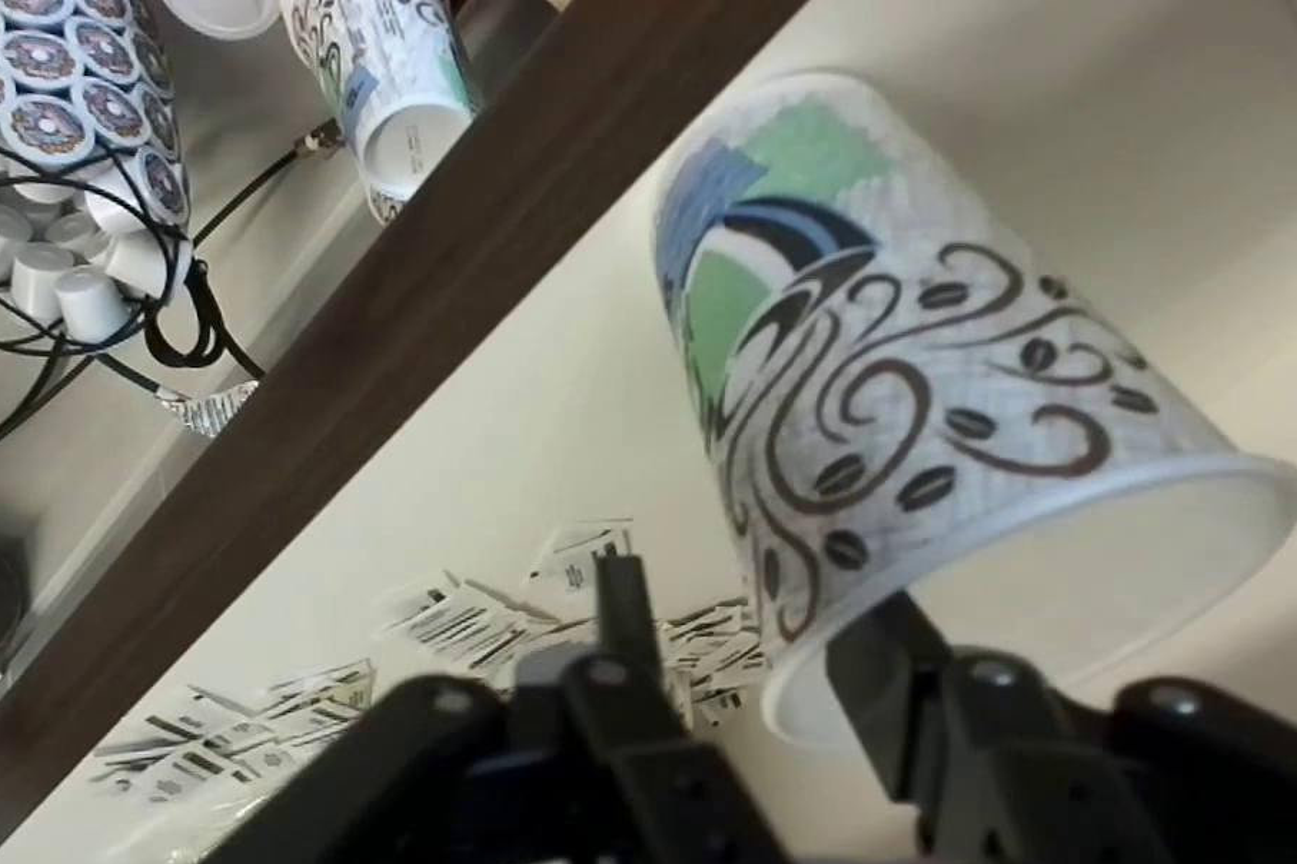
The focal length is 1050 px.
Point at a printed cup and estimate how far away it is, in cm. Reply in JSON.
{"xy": [957, 388], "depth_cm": 14.9}
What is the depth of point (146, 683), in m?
0.336
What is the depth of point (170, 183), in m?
0.672
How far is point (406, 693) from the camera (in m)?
0.121
